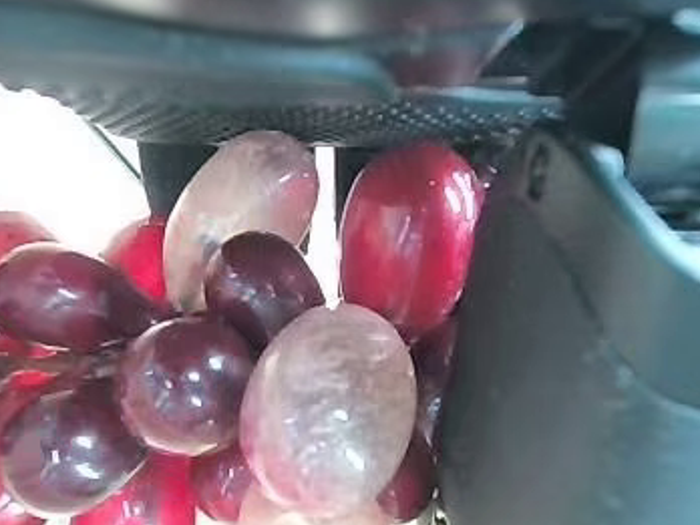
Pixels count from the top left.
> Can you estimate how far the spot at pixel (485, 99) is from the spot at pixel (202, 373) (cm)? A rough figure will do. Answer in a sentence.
The estimated distance from the spot at pixel (485, 99) to the spot at pixel (202, 373) is 4 centimeters.
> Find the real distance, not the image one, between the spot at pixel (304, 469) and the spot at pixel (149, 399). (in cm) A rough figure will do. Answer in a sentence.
The vector from the spot at pixel (304, 469) to the spot at pixel (149, 399) has a length of 2 centimeters.
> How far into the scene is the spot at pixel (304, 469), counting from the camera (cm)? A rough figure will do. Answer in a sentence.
The camera is separated from the spot at pixel (304, 469) by 7 centimeters.
